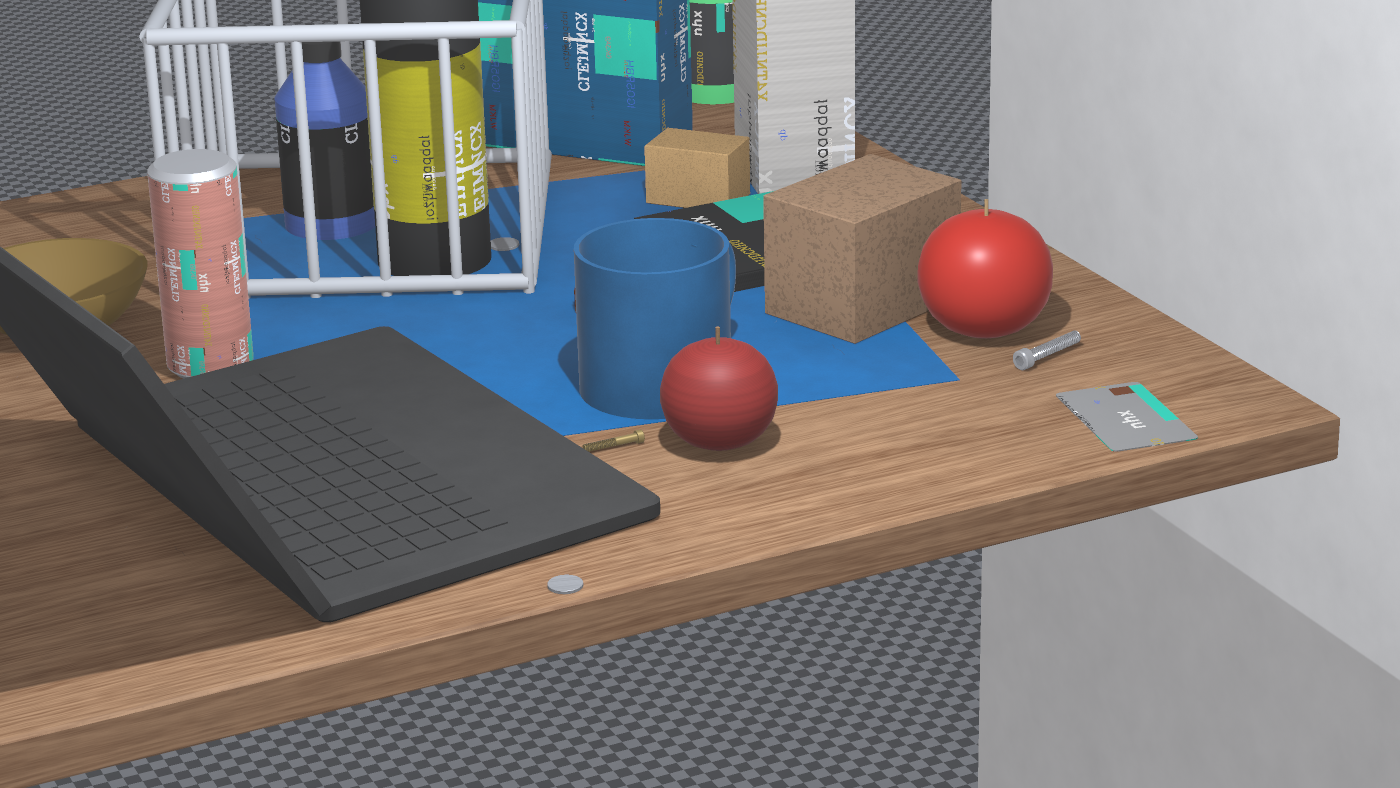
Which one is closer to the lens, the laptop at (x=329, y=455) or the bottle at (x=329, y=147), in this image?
The laptop
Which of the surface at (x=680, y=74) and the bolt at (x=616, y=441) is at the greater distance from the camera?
The surface at (x=680, y=74)
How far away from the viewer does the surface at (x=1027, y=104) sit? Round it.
~247 cm
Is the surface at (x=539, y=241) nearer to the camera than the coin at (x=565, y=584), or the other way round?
The coin at (x=565, y=584)
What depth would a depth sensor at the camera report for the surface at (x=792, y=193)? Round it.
~191 cm
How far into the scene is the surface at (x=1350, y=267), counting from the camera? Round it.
~212 cm
